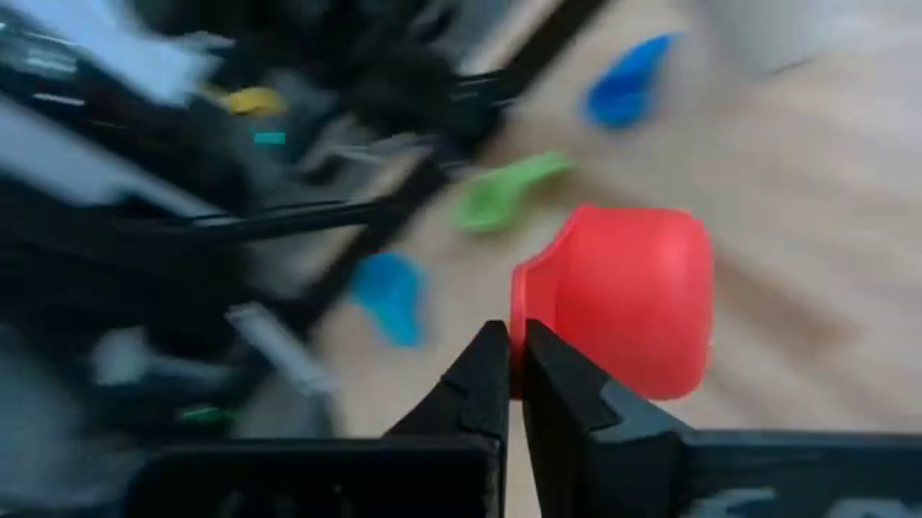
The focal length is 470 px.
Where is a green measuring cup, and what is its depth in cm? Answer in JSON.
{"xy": [487, 209], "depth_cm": 51.3}
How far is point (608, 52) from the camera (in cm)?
55.2
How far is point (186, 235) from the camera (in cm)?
53.3
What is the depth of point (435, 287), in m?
0.550
